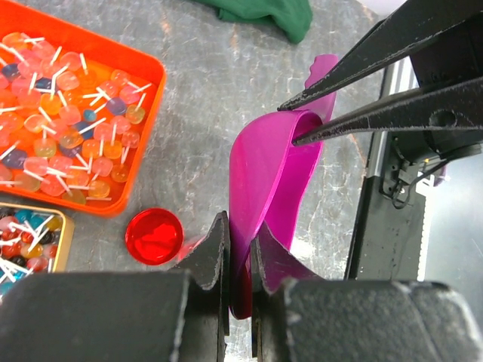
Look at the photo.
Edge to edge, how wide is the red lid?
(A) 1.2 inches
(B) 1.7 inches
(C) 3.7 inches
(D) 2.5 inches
D

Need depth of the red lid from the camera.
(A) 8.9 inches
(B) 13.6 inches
B

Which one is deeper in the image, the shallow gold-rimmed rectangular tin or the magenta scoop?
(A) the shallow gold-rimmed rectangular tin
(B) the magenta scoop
A

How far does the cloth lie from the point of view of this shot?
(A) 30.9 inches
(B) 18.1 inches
B

